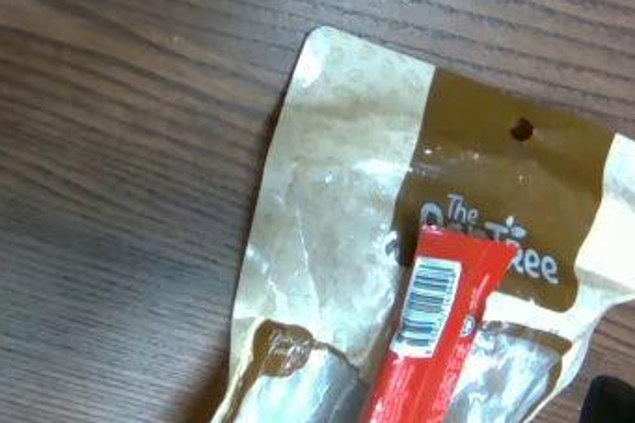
After a quarter turn to the right, which edge would the red stick-shaped packet at 462,261 be closer to, the bottom or top?

bottom

With a gradient filter shading the upper part of the frame, which of the red stick-shaped packet at 462,261 or the brown-and-white snack pouch at 408,148 receives heavier shading?

the brown-and-white snack pouch

